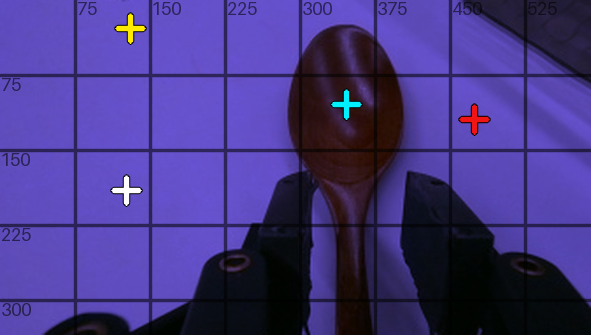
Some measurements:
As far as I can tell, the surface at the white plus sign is 145 millimeters from the camera.
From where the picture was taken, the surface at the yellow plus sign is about 190 millimeters away.
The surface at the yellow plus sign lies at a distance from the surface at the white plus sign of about 89 millimeters.
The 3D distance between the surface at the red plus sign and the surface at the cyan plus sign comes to 53 millimeters.
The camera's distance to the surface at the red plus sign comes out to 138 millimeters.
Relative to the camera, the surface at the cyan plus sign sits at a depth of 122 millimeters.
